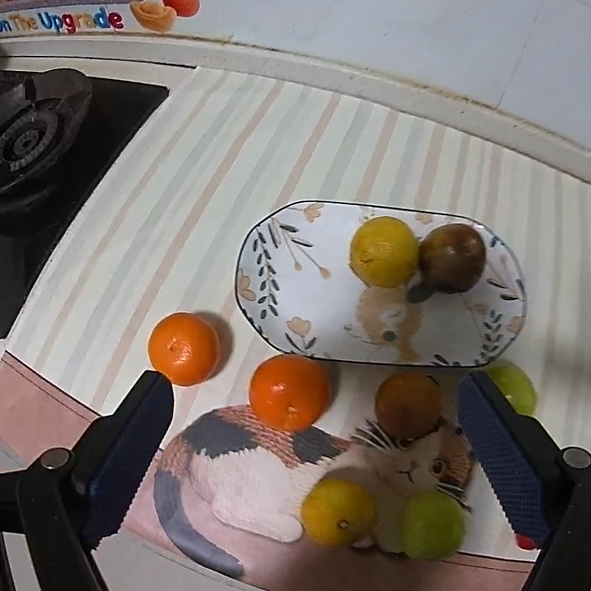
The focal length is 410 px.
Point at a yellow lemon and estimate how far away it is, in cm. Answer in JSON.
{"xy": [384, 250], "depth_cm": 34.0}
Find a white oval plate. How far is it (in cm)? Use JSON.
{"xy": [297, 288], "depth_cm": 38.2}
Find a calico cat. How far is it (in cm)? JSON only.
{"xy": [256, 472], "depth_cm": 31.1}
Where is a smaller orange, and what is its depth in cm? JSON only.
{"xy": [183, 342], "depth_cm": 31.4}
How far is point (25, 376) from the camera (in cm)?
33.6
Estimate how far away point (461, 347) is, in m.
0.352
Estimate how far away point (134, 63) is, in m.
0.559
